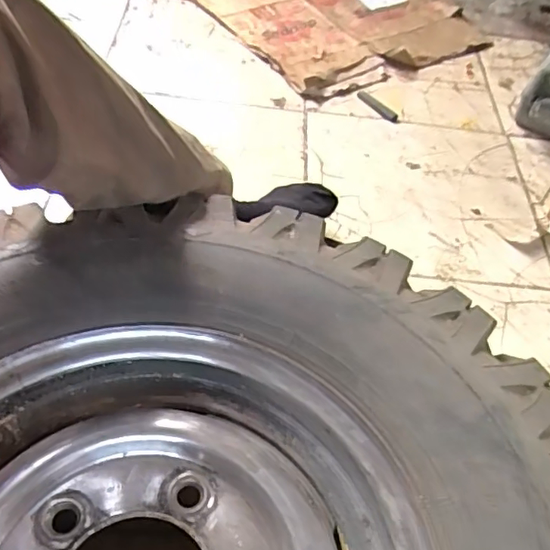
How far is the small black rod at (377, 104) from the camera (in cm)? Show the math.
Opposite edges: (357, 92), (398, 121)
Real size ~ 9.5 cm
Size in the image = sqrt((398 - 357)**2 + (121 - 92)**2) = 50 px
Focal length ~ 540 px
Depth = focal length * real size / size in the image = 540 * 9.5 / 50 = 102.6 cm
